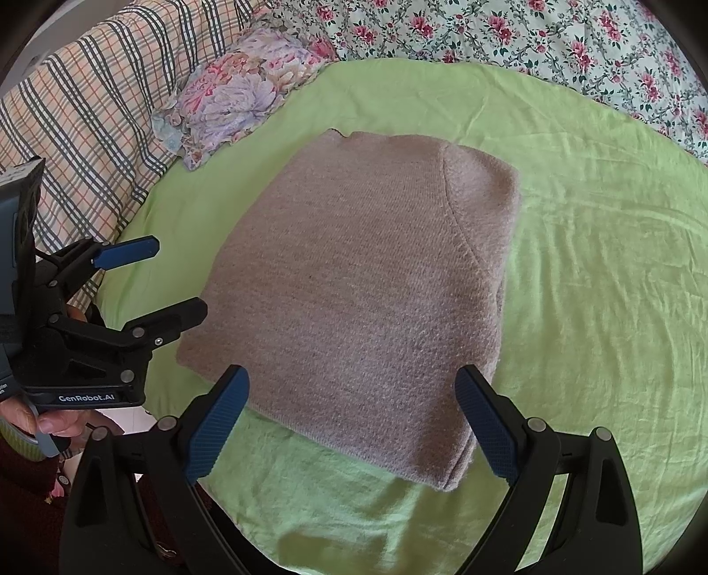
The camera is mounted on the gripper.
How far is the spot at pixel <409, 202> from where the picture was taken in millimetres? Roughly is fine. Say it as you would aloud. -> One hundred ninety-four millimetres.
is the spot at pixel <387, 359> more distant from the lens than the spot at pixel <544, 249> -> No.
Camera distance of the spot at pixel <551, 348> in millimetres? Roughly is fine. Say it as you would aloud. -> One hundred fifty-eight millimetres.
